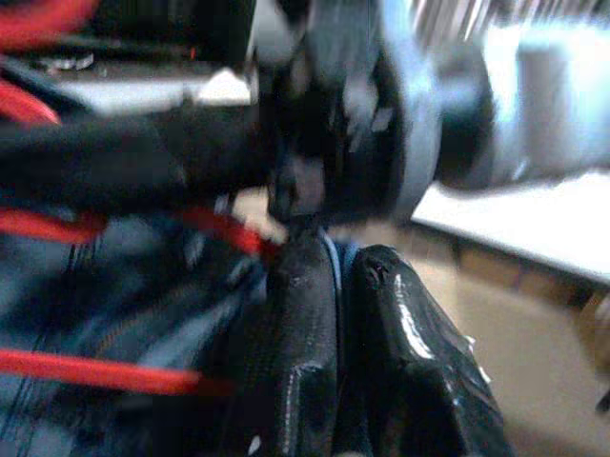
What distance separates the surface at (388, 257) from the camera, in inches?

~3.2 inches

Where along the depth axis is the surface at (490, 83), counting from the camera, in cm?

~10.9 centimetres

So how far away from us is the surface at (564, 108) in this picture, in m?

~0.115 metres

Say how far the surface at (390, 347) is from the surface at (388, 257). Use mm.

~23 millimetres

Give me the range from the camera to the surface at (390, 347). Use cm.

~6.2 centimetres

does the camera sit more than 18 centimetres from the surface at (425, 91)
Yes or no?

no

